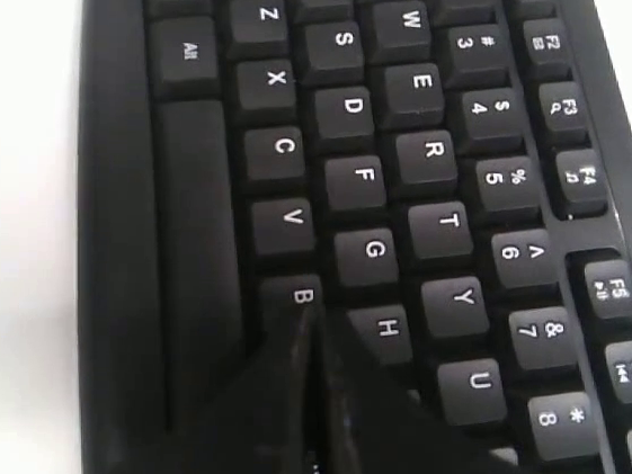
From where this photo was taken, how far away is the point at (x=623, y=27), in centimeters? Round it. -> 17 centimeters from the camera.
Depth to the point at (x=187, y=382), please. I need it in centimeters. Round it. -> Around 13 centimeters.
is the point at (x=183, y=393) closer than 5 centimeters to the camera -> Nope.
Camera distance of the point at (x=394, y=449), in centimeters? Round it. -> Somewhere near 6 centimeters.
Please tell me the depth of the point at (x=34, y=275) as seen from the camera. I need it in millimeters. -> It's roughly 142 millimeters from the lens.
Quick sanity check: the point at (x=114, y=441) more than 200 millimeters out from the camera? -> Nope.
